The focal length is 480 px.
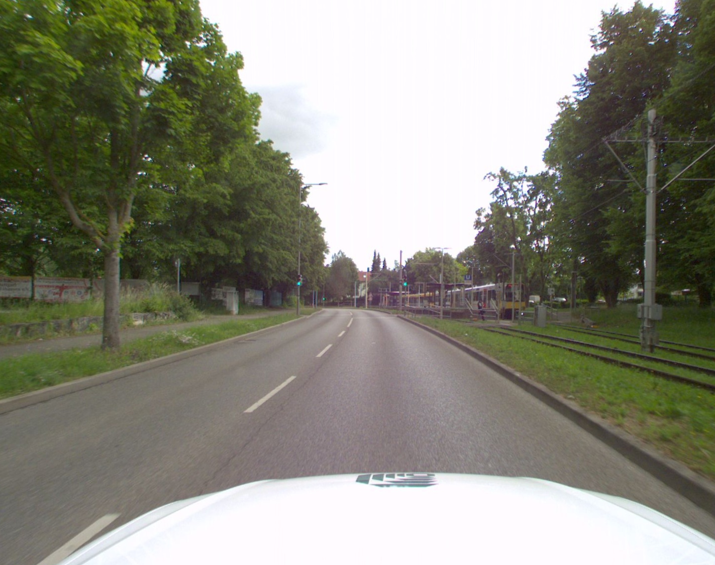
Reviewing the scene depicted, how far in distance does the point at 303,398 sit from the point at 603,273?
3382 cm

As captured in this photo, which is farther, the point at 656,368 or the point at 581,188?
the point at 581,188

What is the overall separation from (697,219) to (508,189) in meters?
37.5

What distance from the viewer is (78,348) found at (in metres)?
11.5

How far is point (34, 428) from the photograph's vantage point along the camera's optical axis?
19.3 ft

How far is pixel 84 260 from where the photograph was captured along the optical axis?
28720 mm

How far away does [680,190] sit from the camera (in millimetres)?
23977

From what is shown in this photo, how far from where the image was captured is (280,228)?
3632cm

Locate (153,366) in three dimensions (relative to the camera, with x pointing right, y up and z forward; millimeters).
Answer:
(-4343, -1786, 10620)

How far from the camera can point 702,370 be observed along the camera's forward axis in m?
11.4

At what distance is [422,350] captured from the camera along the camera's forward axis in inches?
515

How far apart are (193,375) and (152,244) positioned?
1878cm

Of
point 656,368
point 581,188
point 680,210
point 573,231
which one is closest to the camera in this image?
point 656,368

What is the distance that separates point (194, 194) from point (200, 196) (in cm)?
63

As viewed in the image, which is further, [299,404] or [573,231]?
[573,231]

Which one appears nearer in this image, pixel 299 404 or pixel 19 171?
pixel 299 404

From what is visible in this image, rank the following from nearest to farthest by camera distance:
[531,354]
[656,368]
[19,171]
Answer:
[531,354] → [19,171] → [656,368]

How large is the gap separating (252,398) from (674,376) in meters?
9.03

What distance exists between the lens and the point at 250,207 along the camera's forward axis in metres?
29.9

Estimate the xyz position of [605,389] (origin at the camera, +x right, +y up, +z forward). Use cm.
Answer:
(339, -143, 633)

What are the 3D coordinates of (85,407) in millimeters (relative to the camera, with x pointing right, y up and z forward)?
(-3798, -1739, 7020)

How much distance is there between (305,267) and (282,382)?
38.8 m

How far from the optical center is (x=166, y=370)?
10425mm
